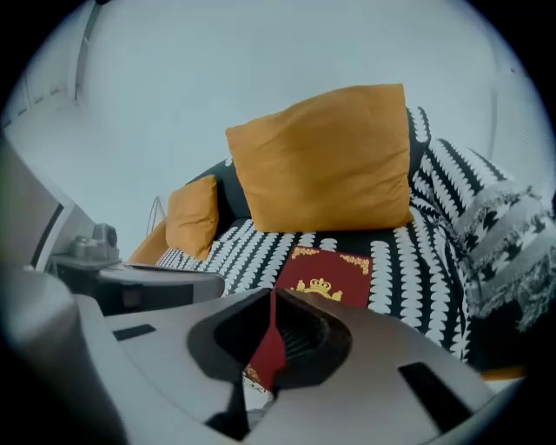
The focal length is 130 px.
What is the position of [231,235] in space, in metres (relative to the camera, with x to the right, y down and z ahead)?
(-0.190, 0.051, 0.533)

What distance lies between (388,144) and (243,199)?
0.509m

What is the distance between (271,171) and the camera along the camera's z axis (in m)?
0.307

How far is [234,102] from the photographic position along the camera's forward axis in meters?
0.391

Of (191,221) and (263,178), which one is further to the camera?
(191,221)

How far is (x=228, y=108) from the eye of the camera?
0.410 m

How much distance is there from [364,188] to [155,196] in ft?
4.811

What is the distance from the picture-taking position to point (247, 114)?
1.336ft

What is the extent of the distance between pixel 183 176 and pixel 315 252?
0.886 m

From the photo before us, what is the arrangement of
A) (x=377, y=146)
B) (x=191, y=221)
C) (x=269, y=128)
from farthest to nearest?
(x=191, y=221) > (x=269, y=128) > (x=377, y=146)

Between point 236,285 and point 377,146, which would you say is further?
point 236,285

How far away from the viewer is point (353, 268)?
19.1 centimetres

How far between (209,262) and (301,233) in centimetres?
34.7

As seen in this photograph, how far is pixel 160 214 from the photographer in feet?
3.075

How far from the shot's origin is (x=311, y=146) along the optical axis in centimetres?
24.4

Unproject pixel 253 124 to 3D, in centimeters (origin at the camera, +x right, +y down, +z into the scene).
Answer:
(-6.0, -25.0, 28.6)

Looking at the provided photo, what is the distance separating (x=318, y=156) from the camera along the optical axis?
247mm

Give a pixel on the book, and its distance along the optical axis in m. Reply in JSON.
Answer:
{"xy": [328, 274], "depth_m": 0.204}
